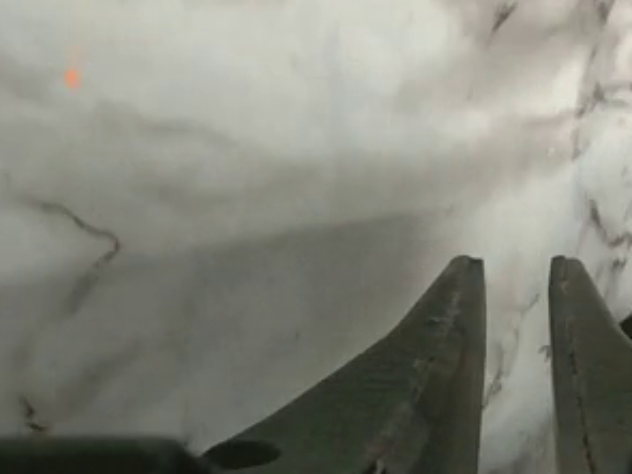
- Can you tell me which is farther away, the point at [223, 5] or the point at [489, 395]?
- The point at [489, 395]
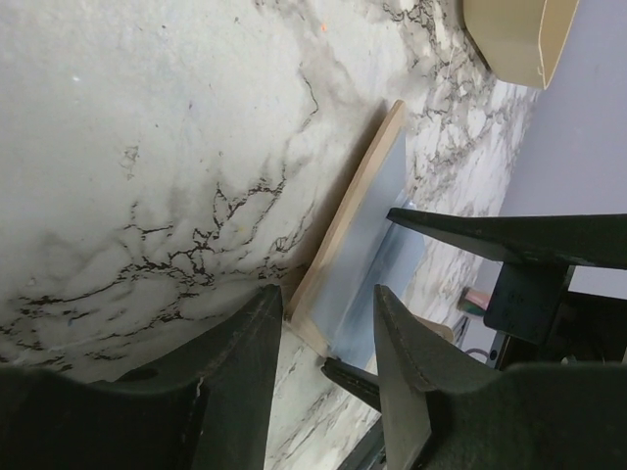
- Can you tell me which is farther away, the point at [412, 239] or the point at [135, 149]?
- The point at [412, 239]
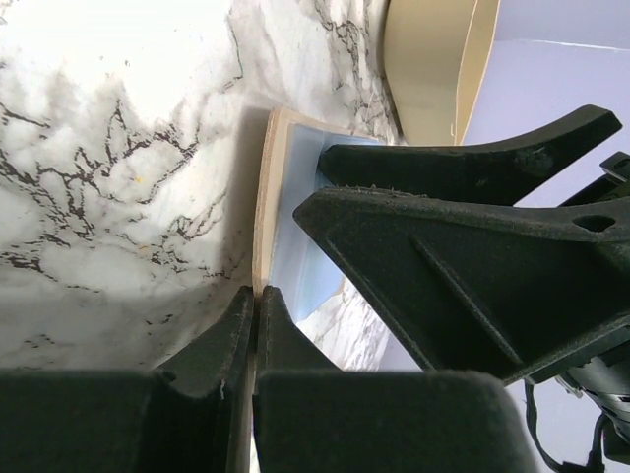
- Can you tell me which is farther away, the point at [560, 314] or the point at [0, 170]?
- The point at [560, 314]
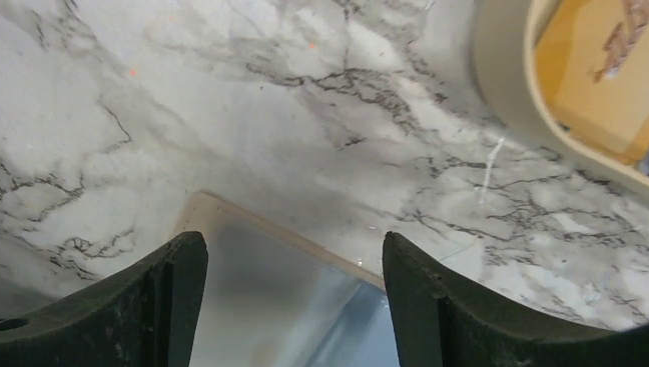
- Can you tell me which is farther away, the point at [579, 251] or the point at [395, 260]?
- The point at [579, 251]
